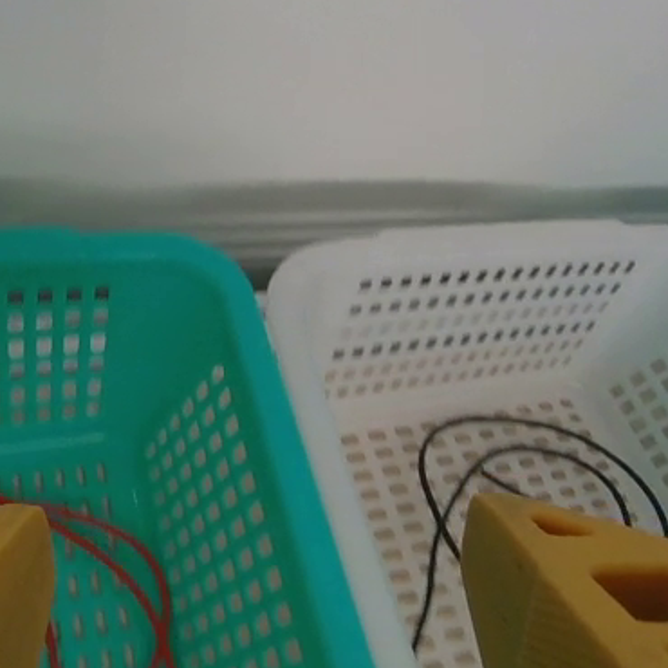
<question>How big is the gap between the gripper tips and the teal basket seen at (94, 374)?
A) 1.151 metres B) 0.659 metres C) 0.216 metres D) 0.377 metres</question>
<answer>C)</answer>
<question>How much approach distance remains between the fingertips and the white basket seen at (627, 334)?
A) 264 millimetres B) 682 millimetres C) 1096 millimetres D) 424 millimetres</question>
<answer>A)</answer>
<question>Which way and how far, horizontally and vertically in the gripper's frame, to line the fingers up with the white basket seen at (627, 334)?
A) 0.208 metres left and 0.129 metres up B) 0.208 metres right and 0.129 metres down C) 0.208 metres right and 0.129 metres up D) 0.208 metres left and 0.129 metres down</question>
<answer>B)</answer>
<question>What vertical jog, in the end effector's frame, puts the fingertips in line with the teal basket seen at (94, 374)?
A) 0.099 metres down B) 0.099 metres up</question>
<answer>A)</answer>
